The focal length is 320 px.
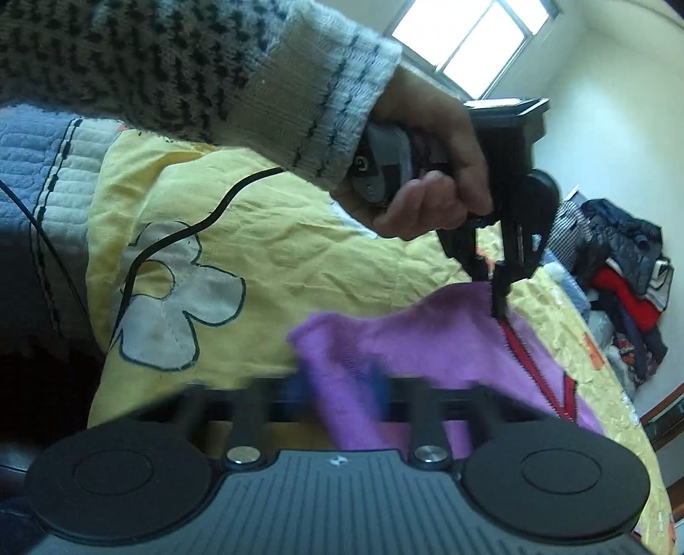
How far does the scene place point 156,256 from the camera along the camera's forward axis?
143mm

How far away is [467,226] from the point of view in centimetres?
23.1

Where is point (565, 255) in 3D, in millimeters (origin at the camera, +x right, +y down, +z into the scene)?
(1354, -187, 1556)

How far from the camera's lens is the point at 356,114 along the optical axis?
126mm

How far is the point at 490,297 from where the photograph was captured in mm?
263

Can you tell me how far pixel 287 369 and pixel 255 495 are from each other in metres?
0.095

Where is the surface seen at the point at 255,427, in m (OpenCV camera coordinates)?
(-0.019, 0.032, 0.066)

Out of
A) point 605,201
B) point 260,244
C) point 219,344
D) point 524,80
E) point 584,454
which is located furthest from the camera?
point 524,80

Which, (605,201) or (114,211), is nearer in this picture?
(114,211)

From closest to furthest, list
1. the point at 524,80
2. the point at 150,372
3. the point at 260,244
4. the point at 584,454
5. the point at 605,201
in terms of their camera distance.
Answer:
the point at 584,454, the point at 150,372, the point at 260,244, the point at 605,201, the point at 524,80

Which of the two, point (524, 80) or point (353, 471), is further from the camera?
point (524, 80)

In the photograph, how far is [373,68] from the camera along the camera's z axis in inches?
4.78

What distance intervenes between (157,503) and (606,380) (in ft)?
2.234

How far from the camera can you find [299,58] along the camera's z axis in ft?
0.374

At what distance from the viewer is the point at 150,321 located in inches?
4.57

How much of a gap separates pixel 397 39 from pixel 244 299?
2.292 meters

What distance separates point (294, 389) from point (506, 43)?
9.707ft

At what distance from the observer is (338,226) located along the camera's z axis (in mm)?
253

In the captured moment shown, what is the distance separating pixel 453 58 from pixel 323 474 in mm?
2651

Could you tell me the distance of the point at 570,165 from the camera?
6.699 ft

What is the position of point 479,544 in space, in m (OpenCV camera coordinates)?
(0.021, 0.038, 0.032)

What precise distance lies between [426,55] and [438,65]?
0.432 ft

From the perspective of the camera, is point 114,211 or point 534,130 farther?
point 534,130
